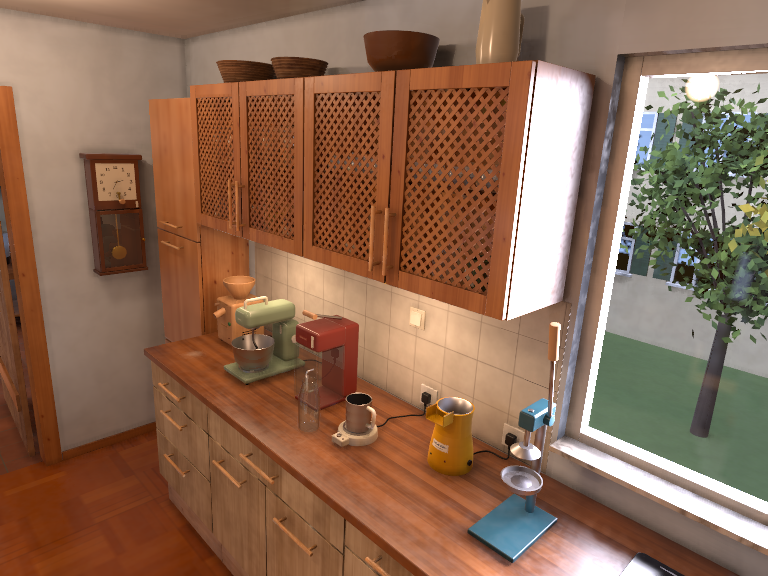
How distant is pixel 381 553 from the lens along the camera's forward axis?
4.896 ft

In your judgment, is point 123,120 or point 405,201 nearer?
point 405,201

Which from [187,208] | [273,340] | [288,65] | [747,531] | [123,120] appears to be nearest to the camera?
[747,531]

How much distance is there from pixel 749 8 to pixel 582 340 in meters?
0.942

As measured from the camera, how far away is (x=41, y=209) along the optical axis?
9.155ft

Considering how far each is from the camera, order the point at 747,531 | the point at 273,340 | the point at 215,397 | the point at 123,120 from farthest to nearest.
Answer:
the point at 123,120, the point at 273,340, the point at 215,397, the point at 747,531

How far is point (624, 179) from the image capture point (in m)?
1.492

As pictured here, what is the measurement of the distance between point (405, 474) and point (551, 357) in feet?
2.238

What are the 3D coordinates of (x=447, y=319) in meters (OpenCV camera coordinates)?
(0.238, 0.118, 1.967)

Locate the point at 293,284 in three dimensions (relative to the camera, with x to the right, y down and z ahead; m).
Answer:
(-0.460, -0.018, 2.670)

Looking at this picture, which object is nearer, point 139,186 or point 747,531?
point 747,531

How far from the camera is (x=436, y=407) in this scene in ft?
5.655

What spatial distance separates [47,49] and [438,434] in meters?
2.685

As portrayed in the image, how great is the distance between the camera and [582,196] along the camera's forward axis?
152.5 cm

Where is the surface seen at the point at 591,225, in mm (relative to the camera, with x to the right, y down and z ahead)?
(602, -181, 1526)

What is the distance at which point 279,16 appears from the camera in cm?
236.9

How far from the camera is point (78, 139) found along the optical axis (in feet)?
9.302

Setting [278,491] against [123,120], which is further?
[123,120]

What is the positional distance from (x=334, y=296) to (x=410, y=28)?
1.165 metres

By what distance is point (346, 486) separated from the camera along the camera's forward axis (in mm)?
1648

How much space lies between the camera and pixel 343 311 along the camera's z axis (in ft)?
7.909

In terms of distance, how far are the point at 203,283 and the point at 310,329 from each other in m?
1.027

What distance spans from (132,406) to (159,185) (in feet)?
4.780
